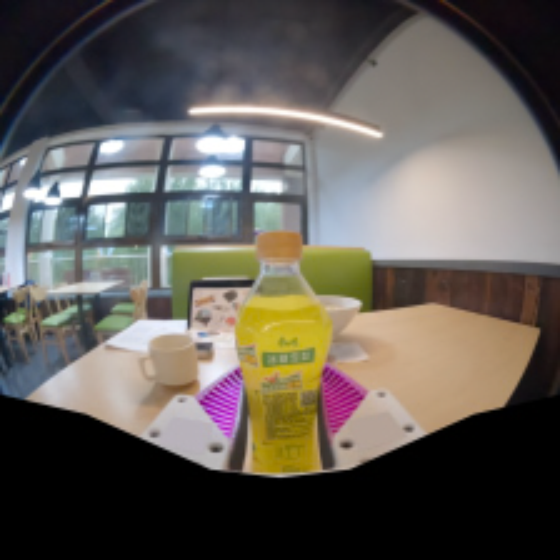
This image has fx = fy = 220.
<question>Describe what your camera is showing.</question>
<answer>My camera shows a bottle of yellow drink between the gripper's fingers at a light wooden table, in a room with a green seat and big windows that looks like a café.</answer>
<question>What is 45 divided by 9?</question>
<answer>45 divided by 9 is 5.</answer>
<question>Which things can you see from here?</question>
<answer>I can see a bottle of yellow drink, a mug, a white bowl, some papers, tables, chairs, a green bench seat and large windows.</answer>
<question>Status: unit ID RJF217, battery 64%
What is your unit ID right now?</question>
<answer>My unit ID is RJF217.</answer>
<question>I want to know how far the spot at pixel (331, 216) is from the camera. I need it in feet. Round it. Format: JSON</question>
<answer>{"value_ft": 9}</answer>
